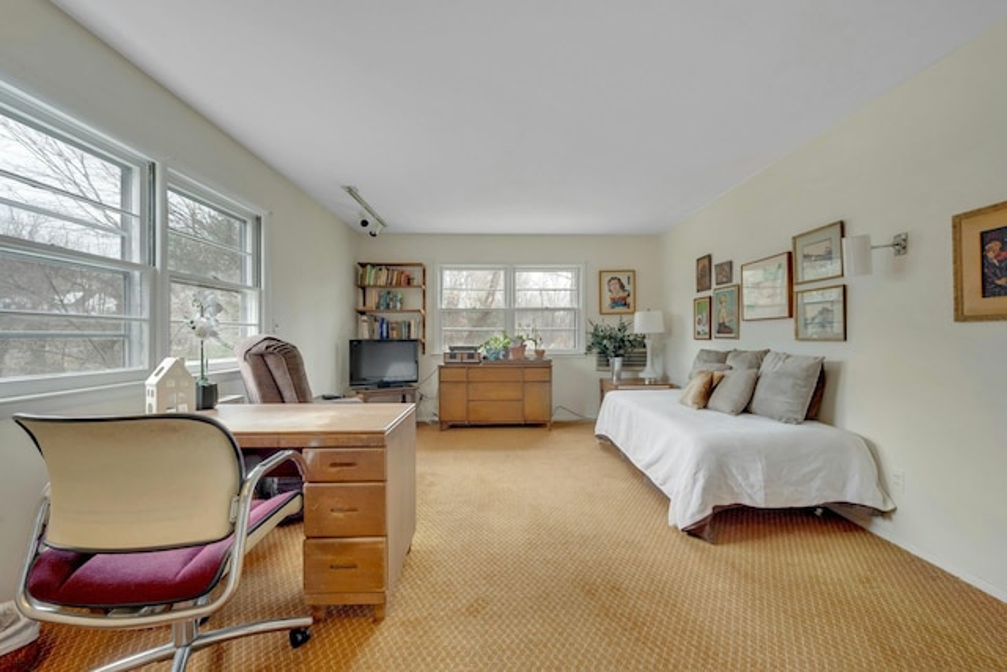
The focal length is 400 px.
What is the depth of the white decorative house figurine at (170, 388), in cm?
174.7
